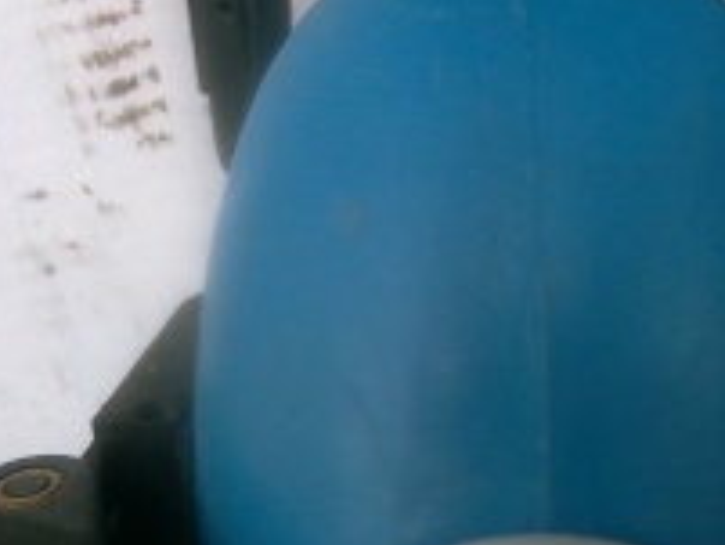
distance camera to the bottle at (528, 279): 0.067 m
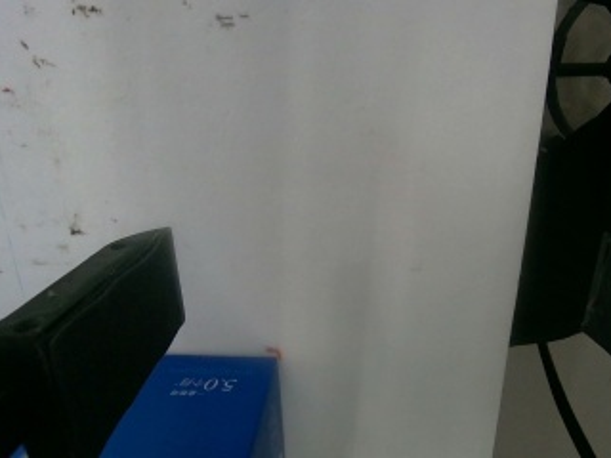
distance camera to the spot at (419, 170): 0.220 m
